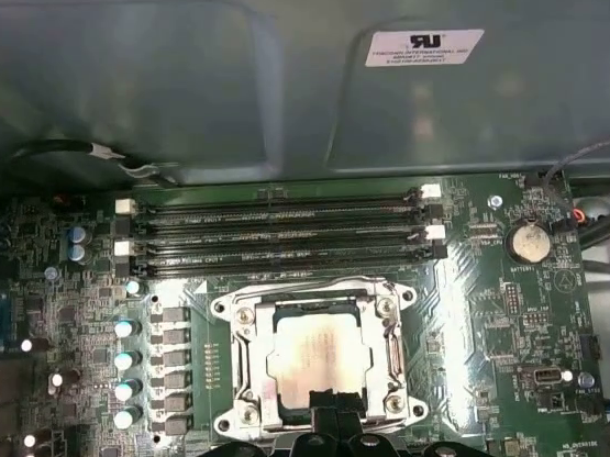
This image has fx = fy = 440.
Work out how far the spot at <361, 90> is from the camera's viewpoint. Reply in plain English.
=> It's roughly 14.8 cm from the lens.
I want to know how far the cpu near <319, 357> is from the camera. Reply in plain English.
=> 20.7 cm from the camera.
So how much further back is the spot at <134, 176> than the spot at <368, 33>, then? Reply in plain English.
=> Something like 9.4 cm.
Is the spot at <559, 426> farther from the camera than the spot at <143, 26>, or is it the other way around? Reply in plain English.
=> The spot at <559, 426>, by depth.
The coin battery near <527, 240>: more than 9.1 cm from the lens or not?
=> yes
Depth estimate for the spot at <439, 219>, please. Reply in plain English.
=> About 21.3 cm.
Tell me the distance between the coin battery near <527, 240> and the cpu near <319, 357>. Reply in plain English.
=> Looks like 12.3 cm.
